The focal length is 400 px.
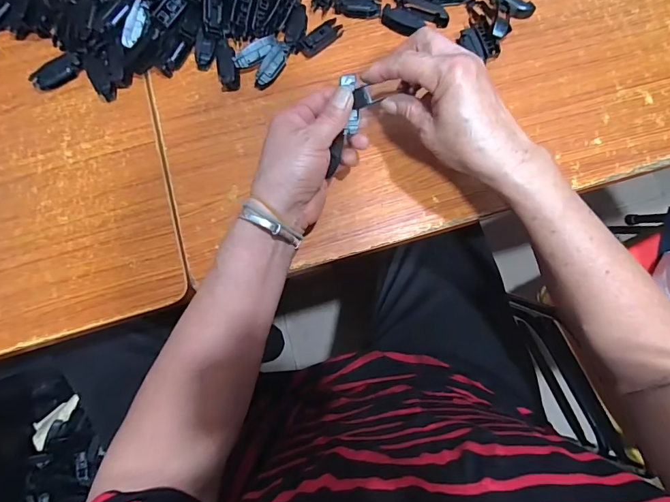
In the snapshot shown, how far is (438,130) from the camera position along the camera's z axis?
28.8 cm

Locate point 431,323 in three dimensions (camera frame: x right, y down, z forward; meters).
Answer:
(0.114, 0.084, 0.467)

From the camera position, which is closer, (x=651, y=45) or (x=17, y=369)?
(x=651, y=45)

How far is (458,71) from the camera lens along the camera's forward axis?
0.27 m

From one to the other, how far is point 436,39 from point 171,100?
0.874 ft

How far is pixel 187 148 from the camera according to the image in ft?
1.32

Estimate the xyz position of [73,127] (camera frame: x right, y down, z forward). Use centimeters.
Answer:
(-25.4, -12.2, 41.2)

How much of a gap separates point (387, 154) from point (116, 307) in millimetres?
290

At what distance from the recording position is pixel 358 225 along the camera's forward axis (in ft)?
1.27

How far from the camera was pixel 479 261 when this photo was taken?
49.0cm

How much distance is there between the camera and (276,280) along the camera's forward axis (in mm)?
335

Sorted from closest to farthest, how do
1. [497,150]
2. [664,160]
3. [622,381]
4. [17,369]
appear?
[497,150] < [622,381] < [664,160] < [17,369]

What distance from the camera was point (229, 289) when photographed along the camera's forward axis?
31.4 centimetres

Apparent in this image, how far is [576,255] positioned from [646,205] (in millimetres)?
892

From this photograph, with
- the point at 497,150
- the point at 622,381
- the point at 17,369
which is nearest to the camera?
the point at 497,150

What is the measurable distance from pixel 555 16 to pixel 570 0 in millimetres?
28

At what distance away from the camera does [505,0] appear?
1.303 ft

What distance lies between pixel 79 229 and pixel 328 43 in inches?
11.88

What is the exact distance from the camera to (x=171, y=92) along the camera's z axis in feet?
1.35

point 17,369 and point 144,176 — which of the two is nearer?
point 144,176

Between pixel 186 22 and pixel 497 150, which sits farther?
pixel 186 22

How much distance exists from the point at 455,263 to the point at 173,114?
0.35 meters

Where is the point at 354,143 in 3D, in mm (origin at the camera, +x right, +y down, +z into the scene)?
(18, -96, 353)
